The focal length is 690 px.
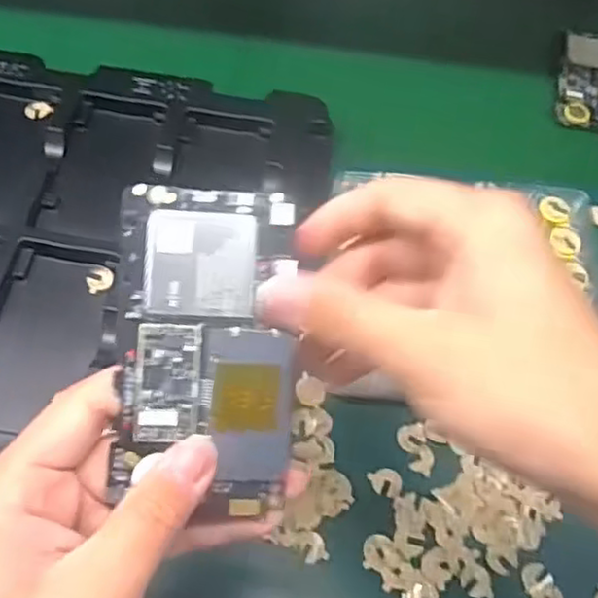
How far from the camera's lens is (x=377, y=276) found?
0.291m

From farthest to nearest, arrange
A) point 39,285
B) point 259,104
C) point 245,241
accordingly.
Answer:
1. point 259,104
2. point 39,285
3. point 245,241

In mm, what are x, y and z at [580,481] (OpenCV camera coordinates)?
(88, 57, 218)

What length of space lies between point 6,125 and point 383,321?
0.402m

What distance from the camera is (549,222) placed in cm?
46.0

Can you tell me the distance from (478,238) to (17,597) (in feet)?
0.628

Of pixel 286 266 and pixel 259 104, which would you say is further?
pixel 259 104

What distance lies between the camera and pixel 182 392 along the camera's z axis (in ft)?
0.856

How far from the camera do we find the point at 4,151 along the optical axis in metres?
0.511

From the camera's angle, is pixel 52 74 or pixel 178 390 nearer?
pixel 178 390

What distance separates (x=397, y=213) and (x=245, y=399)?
0.092m

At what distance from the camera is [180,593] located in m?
0.420

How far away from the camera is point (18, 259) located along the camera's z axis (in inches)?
17.79

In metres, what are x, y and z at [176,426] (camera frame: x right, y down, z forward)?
(-0.047, 0.049, 0.259)

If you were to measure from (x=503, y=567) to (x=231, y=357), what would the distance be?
0.776 ft

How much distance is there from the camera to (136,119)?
1.733 feet

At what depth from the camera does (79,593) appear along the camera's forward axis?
0.218m

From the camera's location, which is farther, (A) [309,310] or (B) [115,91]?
(B) [115,91]

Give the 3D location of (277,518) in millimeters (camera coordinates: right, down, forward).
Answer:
(-8, 85, 264)

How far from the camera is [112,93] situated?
0.532m

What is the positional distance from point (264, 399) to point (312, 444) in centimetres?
16.6

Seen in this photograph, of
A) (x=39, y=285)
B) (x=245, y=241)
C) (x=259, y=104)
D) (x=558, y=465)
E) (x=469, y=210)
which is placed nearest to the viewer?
(x=558, y=465)

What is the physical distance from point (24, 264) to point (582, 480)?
14.55 inches
